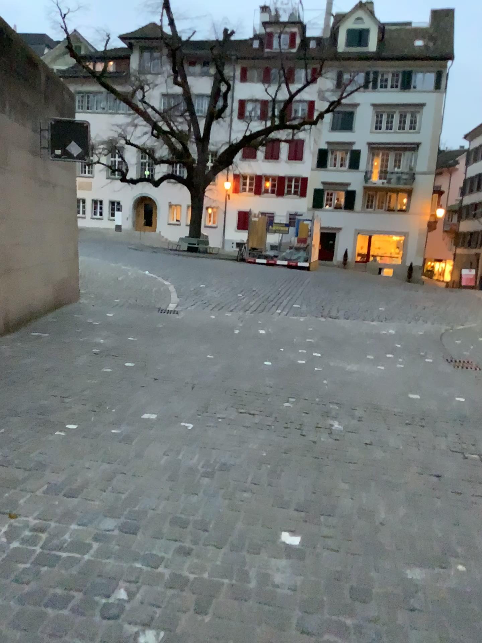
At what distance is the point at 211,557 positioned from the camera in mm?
2246

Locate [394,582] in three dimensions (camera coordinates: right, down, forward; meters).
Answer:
(0.64, 1.12, 2.21)

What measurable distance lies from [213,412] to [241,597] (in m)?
2.17

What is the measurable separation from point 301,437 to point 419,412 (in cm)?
146

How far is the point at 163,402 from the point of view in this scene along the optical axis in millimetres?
4250

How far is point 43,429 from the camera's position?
11.3 ft

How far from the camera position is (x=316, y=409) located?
4.50m

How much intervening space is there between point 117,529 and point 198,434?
1.32m

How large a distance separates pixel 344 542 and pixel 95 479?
131cm

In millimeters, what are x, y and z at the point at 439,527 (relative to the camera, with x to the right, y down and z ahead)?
(1025, 1095, 2725)

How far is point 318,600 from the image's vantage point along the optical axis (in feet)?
6.73

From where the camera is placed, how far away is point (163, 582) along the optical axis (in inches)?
80.7

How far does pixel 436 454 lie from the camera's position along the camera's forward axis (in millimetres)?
3754

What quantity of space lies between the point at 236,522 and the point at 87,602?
2.74ft

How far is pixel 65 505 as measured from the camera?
2.52 m

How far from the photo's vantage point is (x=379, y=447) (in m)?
3.77

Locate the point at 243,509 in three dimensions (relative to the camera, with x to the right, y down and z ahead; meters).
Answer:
(0.02, 0.98, 2.67)
